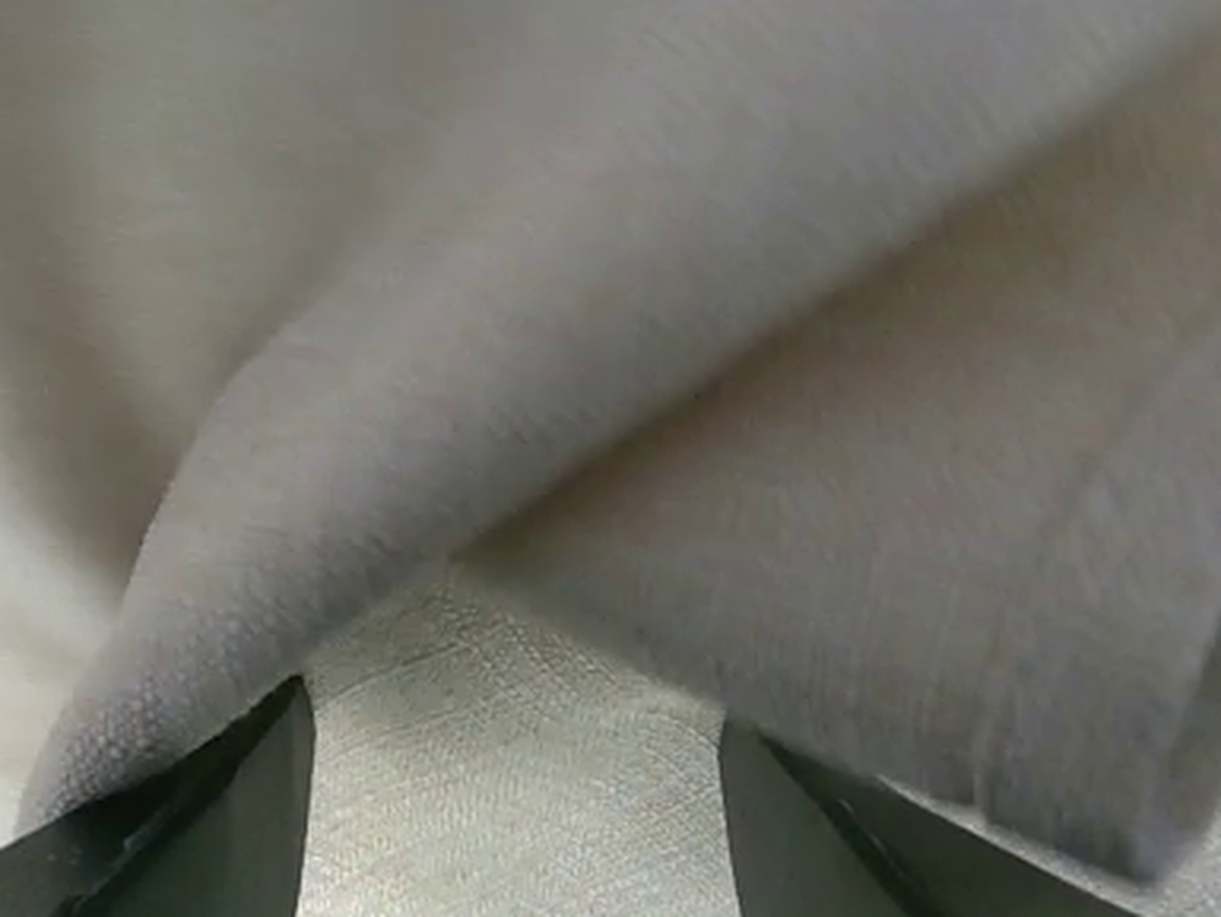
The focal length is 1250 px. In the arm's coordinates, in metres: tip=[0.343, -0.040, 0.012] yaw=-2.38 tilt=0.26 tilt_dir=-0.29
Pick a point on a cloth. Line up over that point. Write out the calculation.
Cloth: pixel (832, 236)
Going straight down, the gripper lands at: (508, 691)
Offset right in the image ≈ 0.031 m
Offset up in the image ≈ 0.060 m
Image right, in the arm's axes = (cos(yaw), sin(yaw)) = (cos(-2.38), sin(-2.38)) = (-0.724, -0.690)
Image up, in the arm's axes = (-sin(yaw), cos(yaw)) = (0.690, -0.724)
Move = offset right · image right + offset up · image up = 0.031 · (-0.724, -0.690) + 0.060 · (0.690, -0.724) = (0.019, -0.065) m
New position = tip + move = (0.343, -0.040) + (0.019, -0.065) = (0.362, -0.105) m
Length of the move = √(0.019² + (-0.065)²) = 0.068 m
Lined up before the move (within 0.02 m)? 0.068 ≥ 0.02, so no
